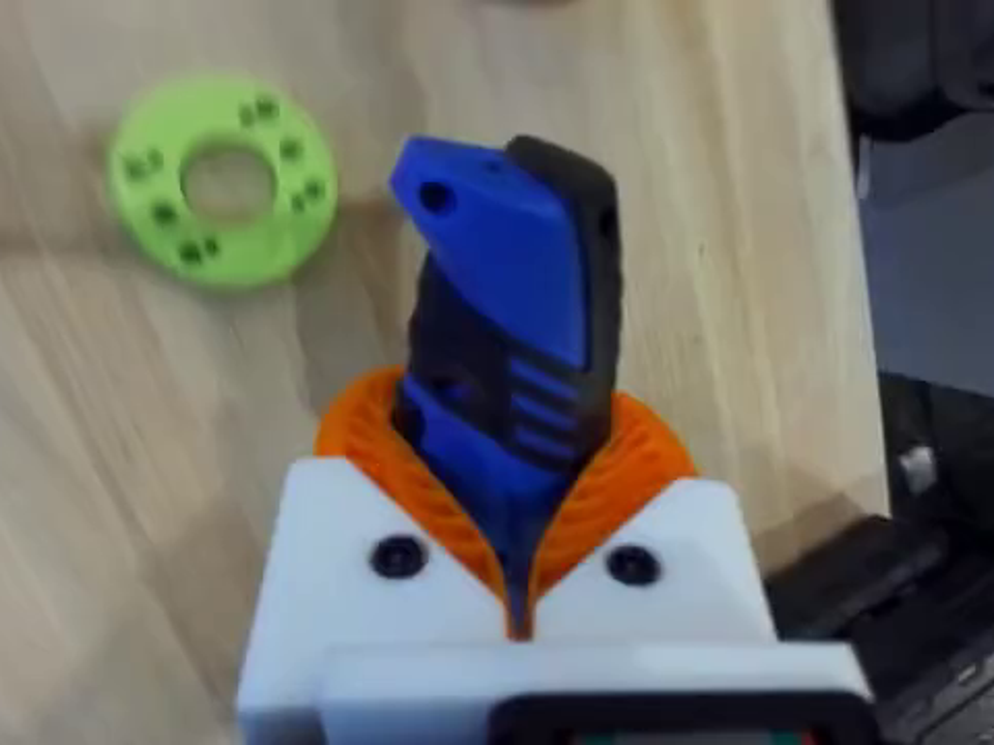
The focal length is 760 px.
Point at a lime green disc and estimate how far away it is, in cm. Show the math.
Pixel: (201, 114)
Edge pixels: (108, 182), (336, 182)
Span in pixels = 336 - 108 = 228 px
Actual span ≈ 8.8 cm
Depth = focal length · actual span / span in pixels = 760 · 8.8 / 228 = 29.3 cm
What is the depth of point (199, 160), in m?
0.321
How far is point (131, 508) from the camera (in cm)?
33.8
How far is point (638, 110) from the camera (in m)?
0.405
